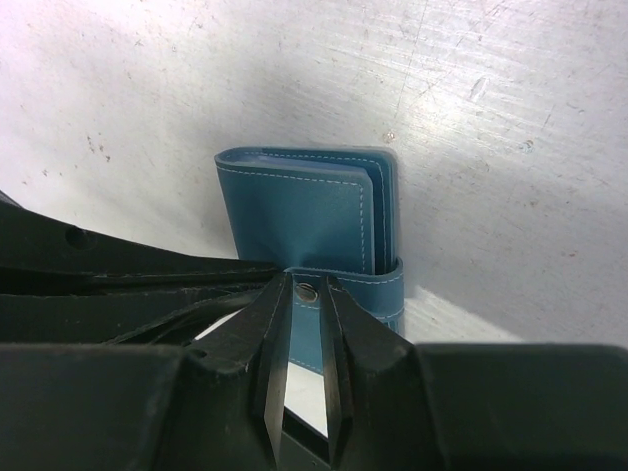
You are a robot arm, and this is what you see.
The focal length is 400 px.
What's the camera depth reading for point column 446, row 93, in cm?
11.8 cm
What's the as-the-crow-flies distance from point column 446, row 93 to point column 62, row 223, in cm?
12.4 cm
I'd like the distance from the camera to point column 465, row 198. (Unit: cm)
12.9 cm
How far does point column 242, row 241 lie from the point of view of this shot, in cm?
17.7 cm
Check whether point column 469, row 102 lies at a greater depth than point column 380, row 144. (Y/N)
N
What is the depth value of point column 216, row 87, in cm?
16.7 cm
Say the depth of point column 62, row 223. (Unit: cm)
12.0 cm
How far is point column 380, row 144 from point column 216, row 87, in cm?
7.8 cm
